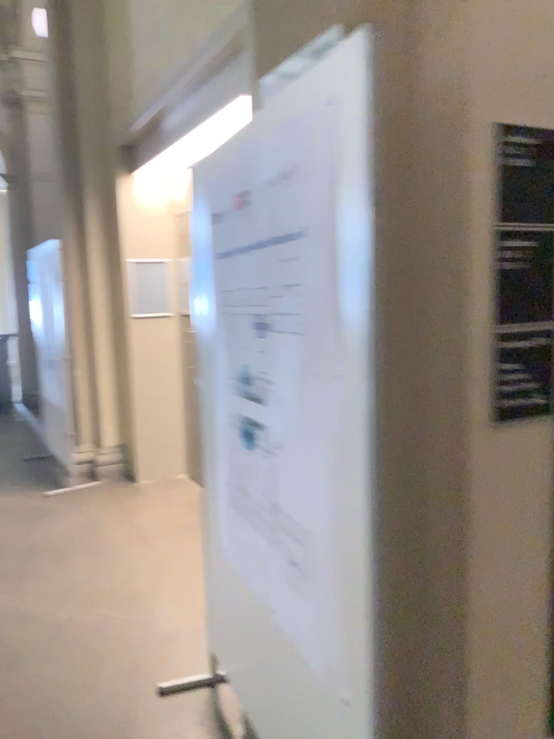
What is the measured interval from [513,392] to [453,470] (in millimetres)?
223

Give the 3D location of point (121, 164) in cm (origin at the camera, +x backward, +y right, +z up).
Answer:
(-462, -118, 152)

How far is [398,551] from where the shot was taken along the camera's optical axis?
154 cm

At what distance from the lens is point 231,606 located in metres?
2.08

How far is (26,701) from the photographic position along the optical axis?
2289mm

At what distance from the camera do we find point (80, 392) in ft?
16.2

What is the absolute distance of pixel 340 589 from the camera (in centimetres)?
128

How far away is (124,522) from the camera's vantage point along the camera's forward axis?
408 cm

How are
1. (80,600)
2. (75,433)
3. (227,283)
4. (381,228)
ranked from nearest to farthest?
1. (381,228)
2. (227,283)
3. (80,600)
4. (75,433)

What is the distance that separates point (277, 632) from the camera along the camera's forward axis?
166 centimetres

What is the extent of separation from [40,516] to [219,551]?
258 centimetres

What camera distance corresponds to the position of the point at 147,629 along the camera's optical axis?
9.02 feet

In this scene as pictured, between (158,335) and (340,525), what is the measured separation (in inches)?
152

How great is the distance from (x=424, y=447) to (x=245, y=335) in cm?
59

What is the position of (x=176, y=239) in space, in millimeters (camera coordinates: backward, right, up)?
(-4840, -804, 1005)

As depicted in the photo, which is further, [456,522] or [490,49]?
[456,522]

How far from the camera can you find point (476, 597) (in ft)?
4.59

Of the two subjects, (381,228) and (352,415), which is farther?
(381,228)

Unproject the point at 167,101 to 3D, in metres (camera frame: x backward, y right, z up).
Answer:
(-3.62, -0.65, 1.56)

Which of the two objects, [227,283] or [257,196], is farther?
[227,283]

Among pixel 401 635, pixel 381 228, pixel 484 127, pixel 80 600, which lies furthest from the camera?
pixel 80 600

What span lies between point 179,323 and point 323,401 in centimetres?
376

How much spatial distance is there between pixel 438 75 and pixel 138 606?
2622 mm
